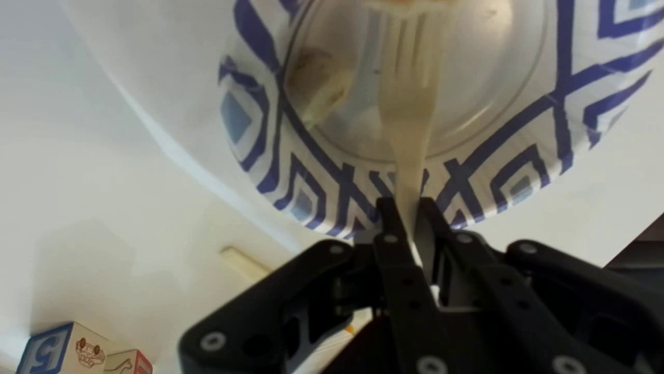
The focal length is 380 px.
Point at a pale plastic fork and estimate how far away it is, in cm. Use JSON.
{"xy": [402, 53], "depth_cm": 15.8}
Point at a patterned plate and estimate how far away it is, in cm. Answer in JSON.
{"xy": [503, 159], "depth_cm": 17.5}
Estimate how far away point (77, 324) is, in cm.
22.5
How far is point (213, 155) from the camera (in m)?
0.17
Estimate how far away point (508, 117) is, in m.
0.17
